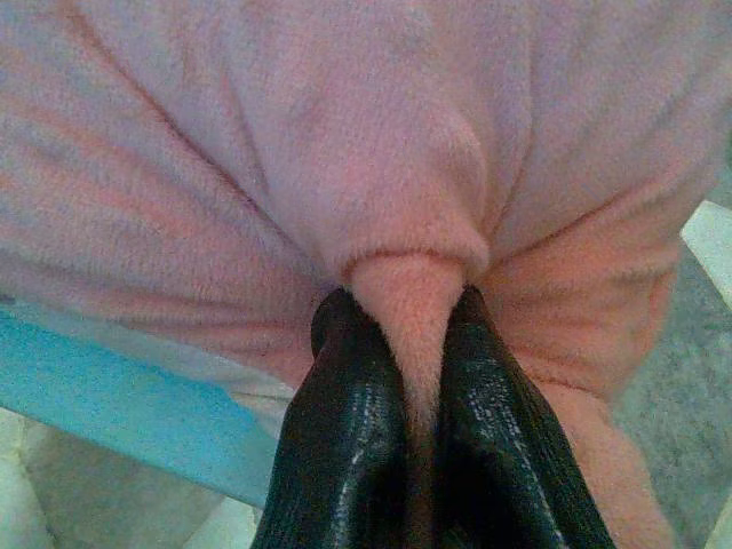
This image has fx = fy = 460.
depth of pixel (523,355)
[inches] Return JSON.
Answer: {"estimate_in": 5}
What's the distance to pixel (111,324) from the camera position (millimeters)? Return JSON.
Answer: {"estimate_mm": 103}
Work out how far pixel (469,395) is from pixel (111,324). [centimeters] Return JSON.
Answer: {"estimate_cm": 8}
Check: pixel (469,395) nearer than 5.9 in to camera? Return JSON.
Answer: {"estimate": true}
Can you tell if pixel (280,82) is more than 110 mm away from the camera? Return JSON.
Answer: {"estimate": false}
